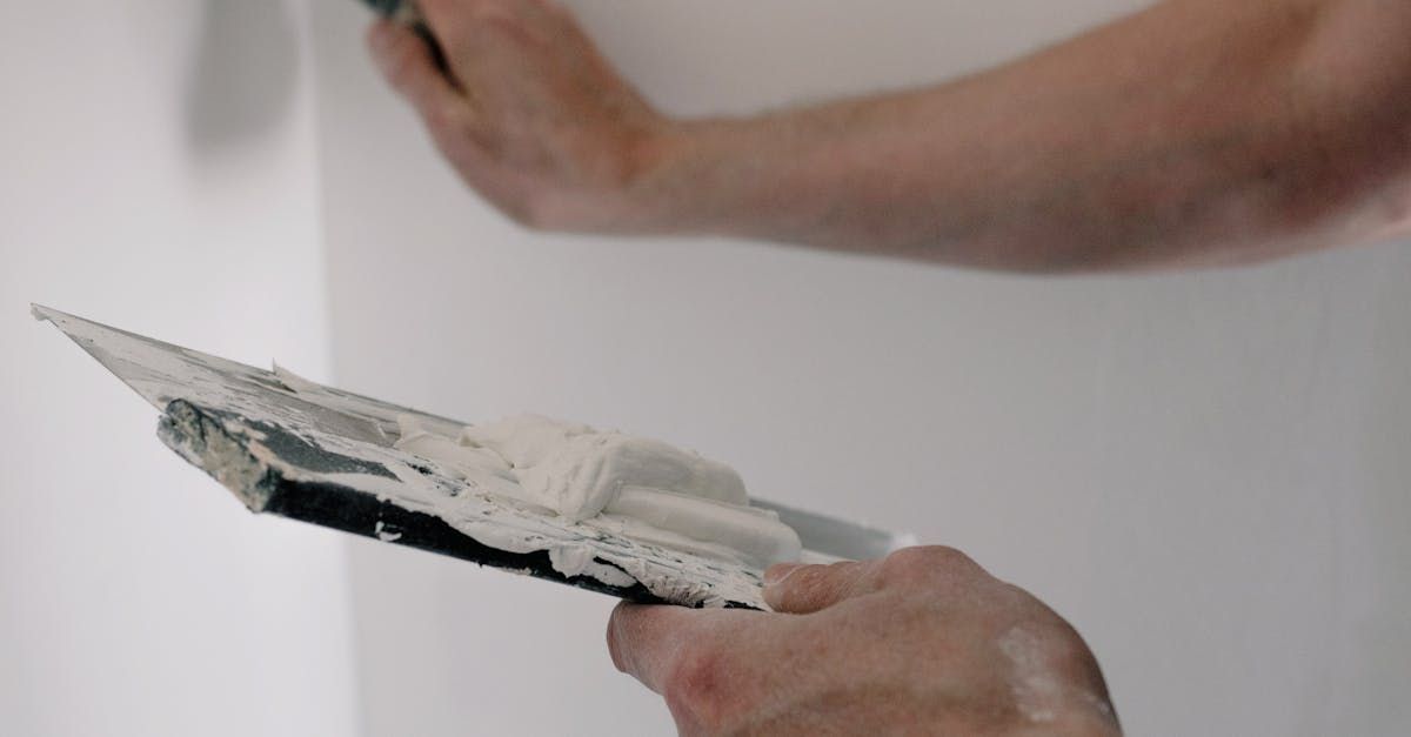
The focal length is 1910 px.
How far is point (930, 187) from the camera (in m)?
0.811
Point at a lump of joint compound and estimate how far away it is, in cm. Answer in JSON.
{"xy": [615, 483], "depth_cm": 68.1}
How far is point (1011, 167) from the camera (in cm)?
80.3
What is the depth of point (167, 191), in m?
0.816
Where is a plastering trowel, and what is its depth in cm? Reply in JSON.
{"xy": [407, 489], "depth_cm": 59.5}
